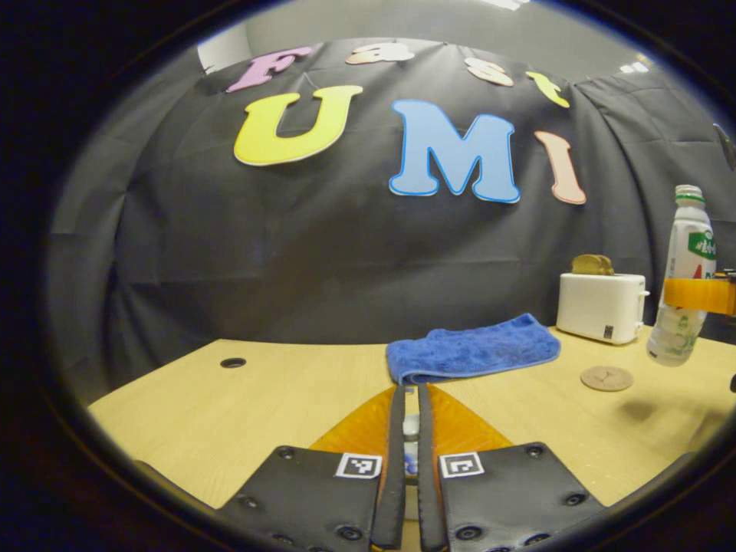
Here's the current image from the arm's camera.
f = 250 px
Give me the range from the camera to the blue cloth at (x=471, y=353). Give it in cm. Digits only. 39.2
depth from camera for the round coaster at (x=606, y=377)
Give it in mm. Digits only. 213
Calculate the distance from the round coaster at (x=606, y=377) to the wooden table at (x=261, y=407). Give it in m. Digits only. 0.531
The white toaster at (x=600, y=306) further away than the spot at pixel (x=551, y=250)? No.
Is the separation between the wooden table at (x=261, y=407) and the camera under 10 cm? No.
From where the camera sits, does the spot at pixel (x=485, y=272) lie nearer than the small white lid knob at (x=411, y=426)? No.
